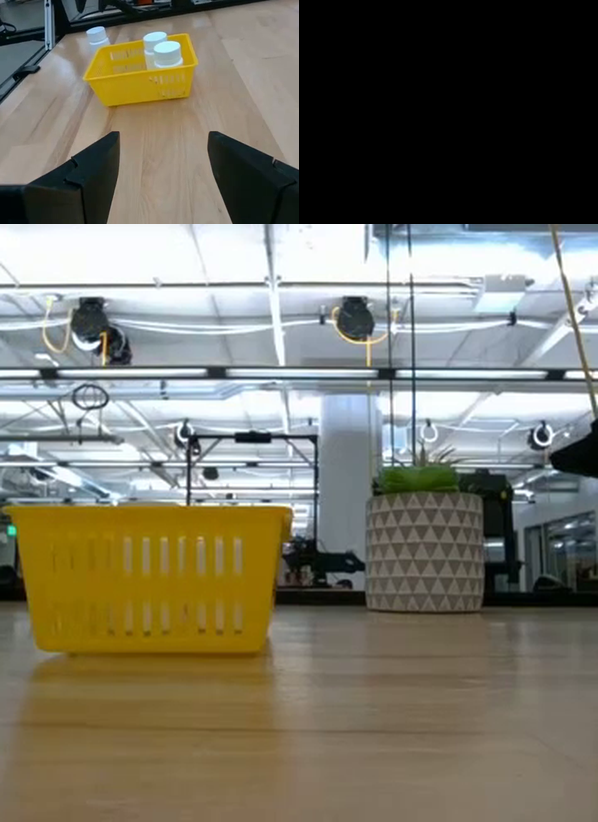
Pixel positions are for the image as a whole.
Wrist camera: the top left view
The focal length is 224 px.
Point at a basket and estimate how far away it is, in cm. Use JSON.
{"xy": [140, 80], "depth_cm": 29.9}
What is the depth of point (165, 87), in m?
0.305
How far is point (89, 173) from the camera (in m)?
0.065
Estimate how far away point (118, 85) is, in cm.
30.7
